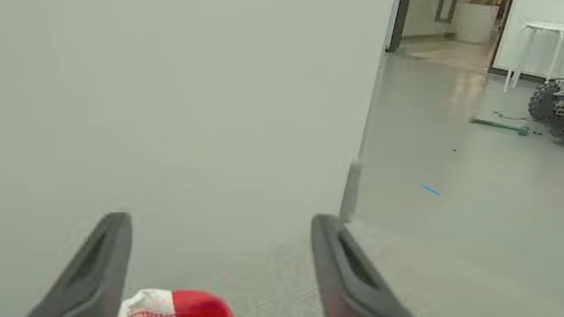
Q: Is the point at (157,110) less than 800 mm from the camera? (Y/N)
A: Y.
Q: Is the point at (285,160) less than 1000 mm from the camera? (Y/N)
A: Y.
Q: Is the point at (300,311) less than 200 mm from the camera? (Y/N)
A: N.
Q: Is the point at (310,151) less than 500 mm from the camera? (Y/N)
A: N.
